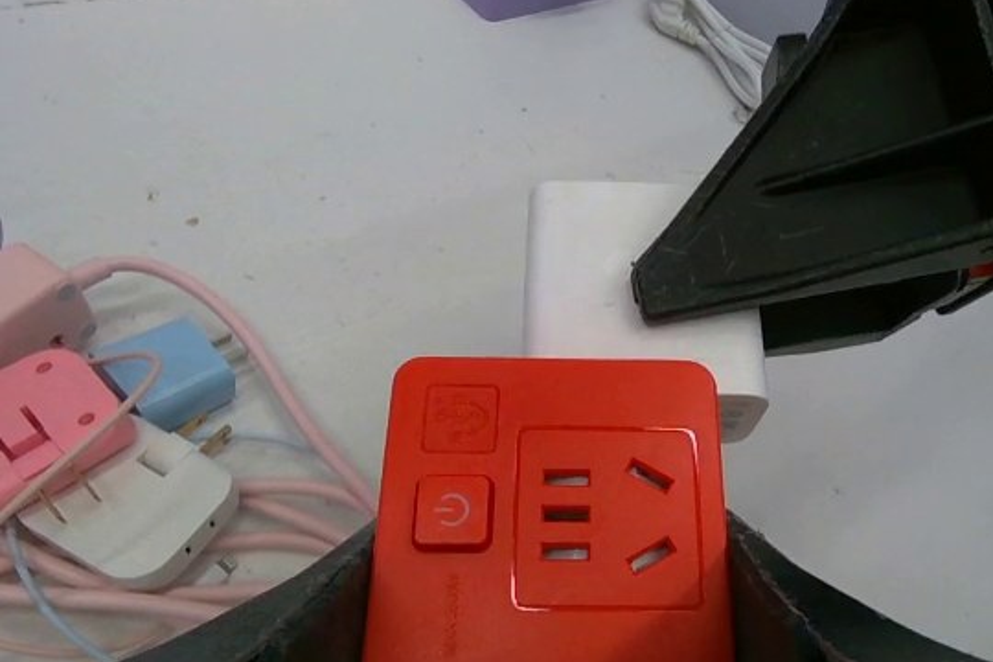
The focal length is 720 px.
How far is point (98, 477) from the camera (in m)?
0.271
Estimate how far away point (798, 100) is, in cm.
15.6
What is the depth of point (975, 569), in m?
0.431
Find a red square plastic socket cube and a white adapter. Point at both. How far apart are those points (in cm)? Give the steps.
Red square plastic socket cube: pixel (548, 567), depth ≈ 11.5 cm
White adapter: pixel (149, 510), depth ≈ 27.0 cm
Offset in the image plane ≈ 16.4 cm
Depth offset = 27.0 - 11.5 = 15.5 cm
Distance = √(offset in the image plane² + depth offset²) = √(16.4² + 15.5²) = 22.6 cm
